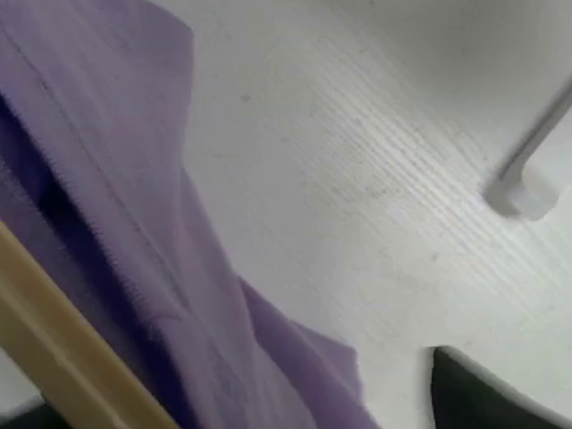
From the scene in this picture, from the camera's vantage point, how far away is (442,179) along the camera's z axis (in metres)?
0.39

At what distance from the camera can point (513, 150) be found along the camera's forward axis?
0.39 meters

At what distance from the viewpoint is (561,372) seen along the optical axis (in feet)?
1.30

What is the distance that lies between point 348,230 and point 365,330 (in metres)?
0.06

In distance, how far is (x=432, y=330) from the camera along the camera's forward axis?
0.39 meters

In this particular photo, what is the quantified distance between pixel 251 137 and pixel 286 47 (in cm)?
5.5

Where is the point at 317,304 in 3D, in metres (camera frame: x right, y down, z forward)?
(0.019, 0.054, 0.390)

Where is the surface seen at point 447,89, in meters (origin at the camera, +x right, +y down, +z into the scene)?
(0.095, -0.073, 0.389)

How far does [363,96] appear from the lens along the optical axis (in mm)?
387

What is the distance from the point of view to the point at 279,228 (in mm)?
388

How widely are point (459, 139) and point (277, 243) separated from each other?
12.4 cm

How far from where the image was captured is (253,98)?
0.39 meters

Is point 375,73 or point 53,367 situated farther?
point 375,73

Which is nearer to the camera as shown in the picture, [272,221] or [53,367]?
[53,367]

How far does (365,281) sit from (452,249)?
0.06 metres

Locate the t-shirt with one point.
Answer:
(269, 423)

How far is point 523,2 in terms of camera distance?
38.9 centimetres
